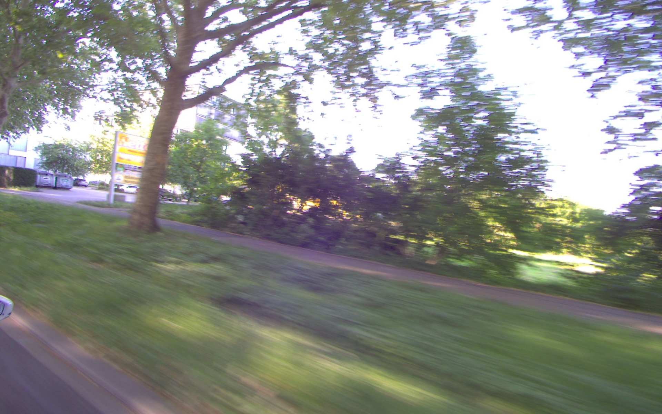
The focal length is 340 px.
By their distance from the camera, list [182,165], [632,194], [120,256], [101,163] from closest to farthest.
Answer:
[120,256], [632,194], [182,165], [101,163]

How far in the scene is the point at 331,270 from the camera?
7.94m

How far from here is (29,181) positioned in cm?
2936

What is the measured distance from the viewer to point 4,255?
5.64 meters

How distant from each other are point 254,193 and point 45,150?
64.7m

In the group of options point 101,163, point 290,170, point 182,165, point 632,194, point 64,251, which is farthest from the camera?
point 101,163

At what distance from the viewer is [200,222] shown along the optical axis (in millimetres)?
16761

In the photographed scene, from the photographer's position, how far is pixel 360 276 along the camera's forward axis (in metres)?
7.47

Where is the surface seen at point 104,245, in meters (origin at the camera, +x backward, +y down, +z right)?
(-7.23, 0.60, -4.85)

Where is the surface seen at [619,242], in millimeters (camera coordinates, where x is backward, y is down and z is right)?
(-11874, 869, 10020)

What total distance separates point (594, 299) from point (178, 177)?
80.7 ft

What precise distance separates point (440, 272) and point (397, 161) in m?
5.09

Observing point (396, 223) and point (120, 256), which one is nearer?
point (120, 256)

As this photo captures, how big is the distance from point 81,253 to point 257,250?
4.01m

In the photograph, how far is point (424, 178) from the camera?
14414 mm

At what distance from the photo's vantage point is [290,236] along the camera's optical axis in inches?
562

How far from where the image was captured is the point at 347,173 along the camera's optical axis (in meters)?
15.6

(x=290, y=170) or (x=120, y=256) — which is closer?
(x=120, y=256)

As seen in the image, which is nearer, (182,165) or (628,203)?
(628,203)

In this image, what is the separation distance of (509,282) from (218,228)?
12392mm

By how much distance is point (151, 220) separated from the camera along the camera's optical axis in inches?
389

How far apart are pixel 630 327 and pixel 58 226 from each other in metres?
13.2

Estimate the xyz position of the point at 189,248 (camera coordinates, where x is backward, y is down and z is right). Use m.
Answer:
(-7.97, 0.73, -3.35)
